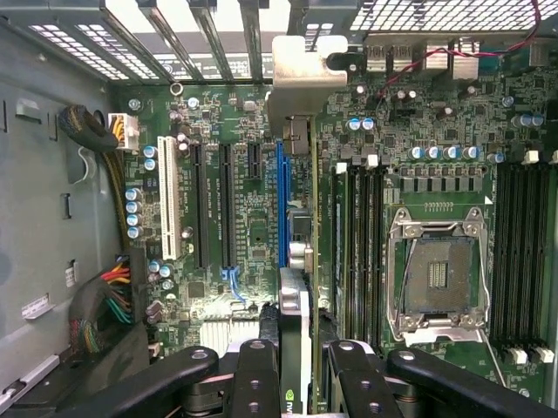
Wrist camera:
The picture puts the motherboard seen at (241, 122) at a depth of 9.7 inches.
Along the camera's viewing axis, the spot at (429, 104) is 9.8 inches out.
In camera coordinates, the open CPU socket seen at (438, 273) has a depth of 10.2 inches.
The z-distance from the camera to the spot at (193, 185) is 9.8 inches.
By my estimate, the spot at (84, 44) is 6.7 inches from the camera.
Of the spot at (450, 118) and the spot at (336, 358), the one sitting further away is the spot at (450, 118).
